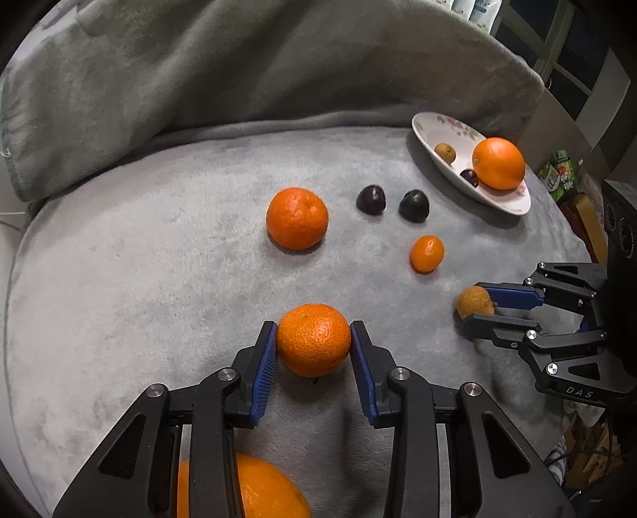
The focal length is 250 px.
Hey, which is nearer the camera, the spot at (x=393, y=330) or the mandarin located at (x=314, y=340)?
the mandarin located at (x=314, y=340)
how far away is the spot at (x=186, y=171) from the camera in this shot
Measure in m.
0.186 m
What's the straight distance from the spot at (x=269, y=365) over to the mandarin located at (x=314, y=340)? Measure in m.
0.022 m
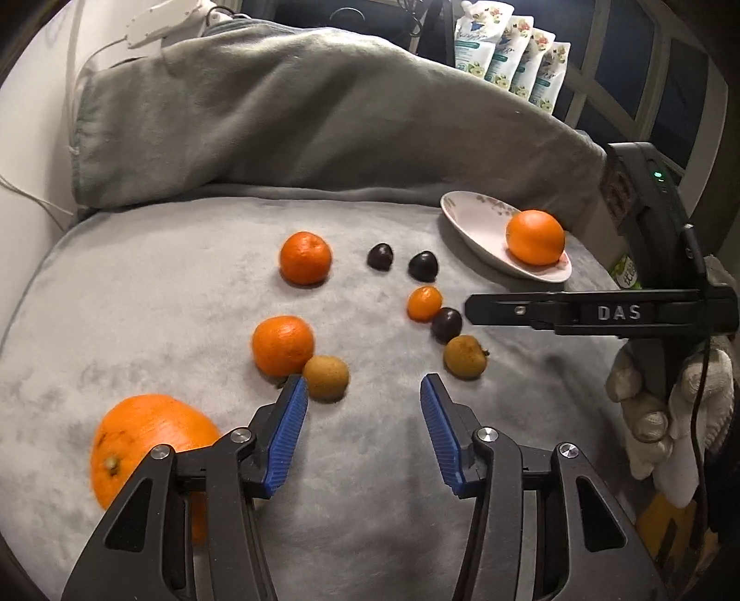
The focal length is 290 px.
Hey, which is nearer the camera, the spot at (x=293, y=516) or the raised backrest located at (x=300, y=115)?
the spot at (x=293, y=516)
how far away is the spot at (x=181, y=301) from the camera in this shot
Measure in m.
0.177 m
What's the straight distance from the spot at (x=250, y=271) over to the raised backrest located at (x=300, y=115)? Measure in m.
0.180 m
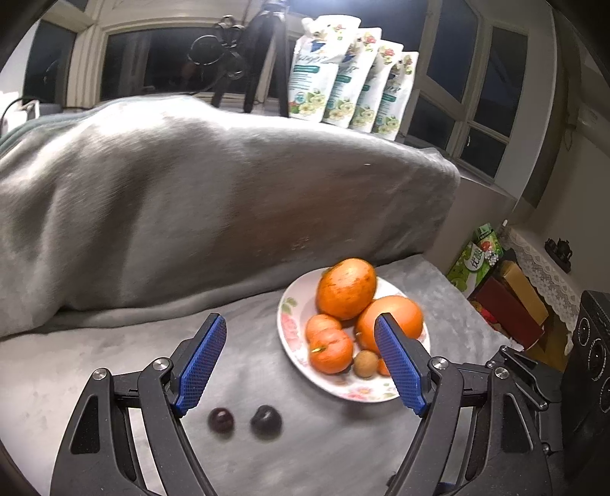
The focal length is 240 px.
Hey, which is nearer the camera, the plate located at (x=289, y=336) or the spot at (x=393, y=211)?
the plate located at (x=289, y=336)
how far away is the spot at (x=153, y=165) from the camera in this shot
Measure in m.
0.142 m
What's the straight distance from the spot at (x=205, y=353) over to the plate located at (x=289, y=336)? Measure in m.
0.134 m
